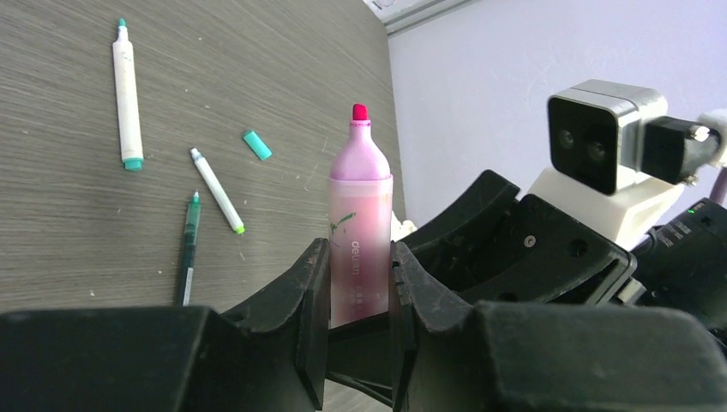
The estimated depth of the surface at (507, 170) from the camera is 62.3 cm.
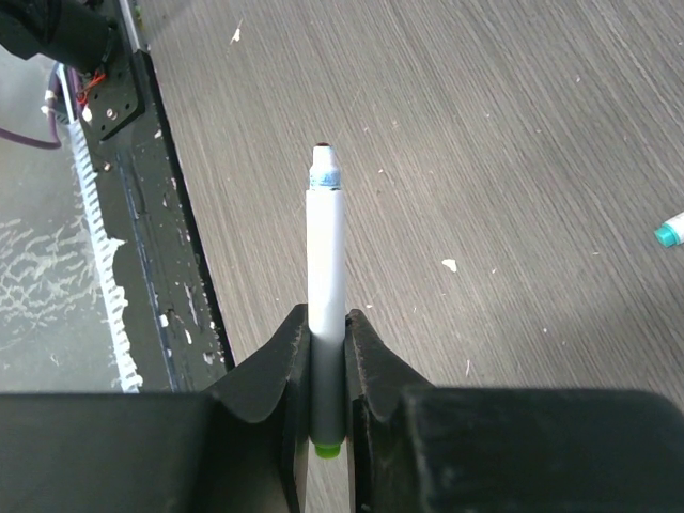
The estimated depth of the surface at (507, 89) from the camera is 29.0 cm.
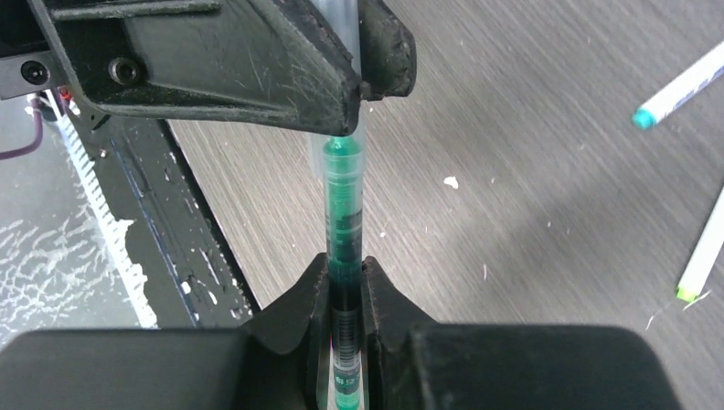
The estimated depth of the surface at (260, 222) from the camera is 33.7 cm.
